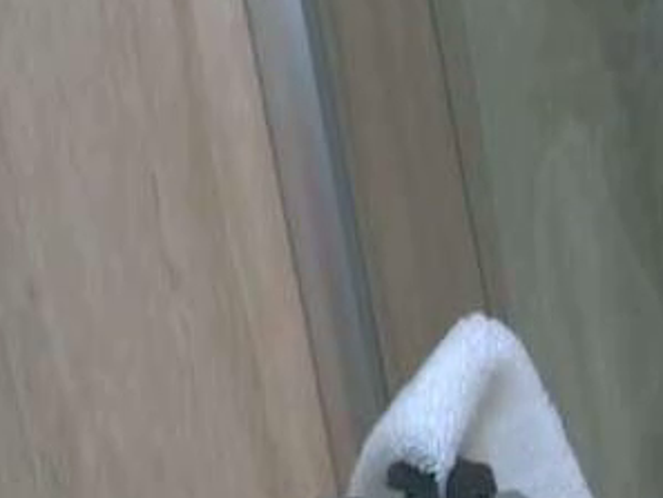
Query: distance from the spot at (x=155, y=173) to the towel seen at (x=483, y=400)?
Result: 204 mm
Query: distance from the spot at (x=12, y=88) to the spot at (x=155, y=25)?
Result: 99 mm
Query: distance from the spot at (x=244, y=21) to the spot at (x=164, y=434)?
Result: 198 mm
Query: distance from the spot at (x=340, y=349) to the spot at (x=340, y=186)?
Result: 82 mm
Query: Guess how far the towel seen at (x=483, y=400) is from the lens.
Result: 204 mm
